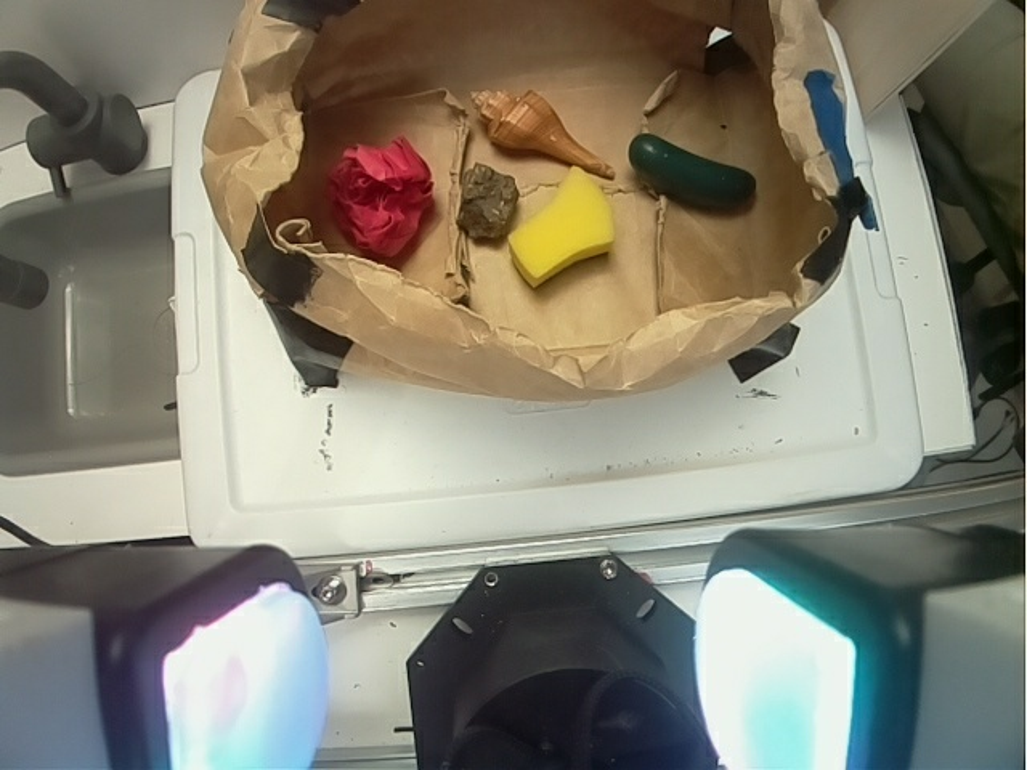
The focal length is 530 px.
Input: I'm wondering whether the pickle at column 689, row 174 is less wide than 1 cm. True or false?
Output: False
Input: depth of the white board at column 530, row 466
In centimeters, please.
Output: 28.0 cm
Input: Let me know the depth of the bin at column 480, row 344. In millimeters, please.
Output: 160 mm
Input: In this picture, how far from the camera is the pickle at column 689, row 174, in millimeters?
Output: 268 mm
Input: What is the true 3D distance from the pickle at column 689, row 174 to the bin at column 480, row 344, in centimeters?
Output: 18.0 cm
